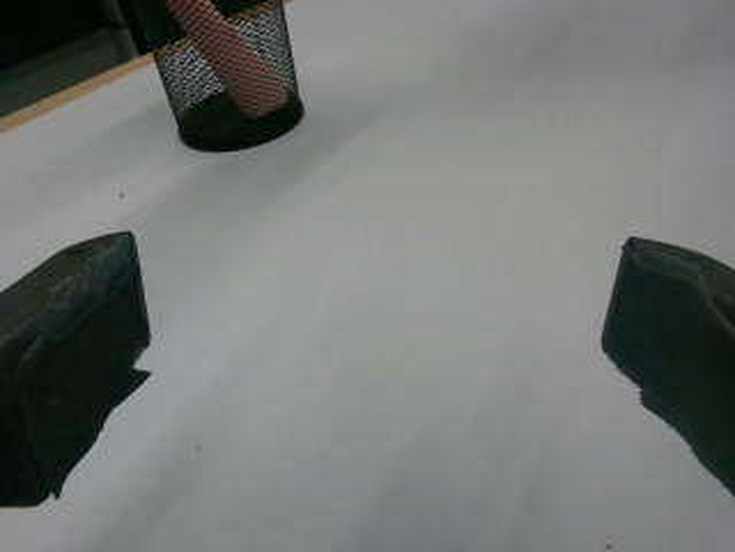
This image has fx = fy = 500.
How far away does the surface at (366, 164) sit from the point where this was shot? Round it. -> Approx. 11 inches.
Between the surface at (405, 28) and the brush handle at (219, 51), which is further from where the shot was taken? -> The surface at (405, 28).
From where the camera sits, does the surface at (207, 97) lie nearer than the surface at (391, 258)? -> No.
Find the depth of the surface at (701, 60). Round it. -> Approx. 13 inches.
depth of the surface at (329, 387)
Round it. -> Approx. 6 inches.
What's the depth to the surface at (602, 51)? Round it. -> Approx. 14 inches.
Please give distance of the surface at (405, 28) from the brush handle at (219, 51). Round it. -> Approx. 9 inches.
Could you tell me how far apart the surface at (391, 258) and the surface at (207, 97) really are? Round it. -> Approx. 6 inches.
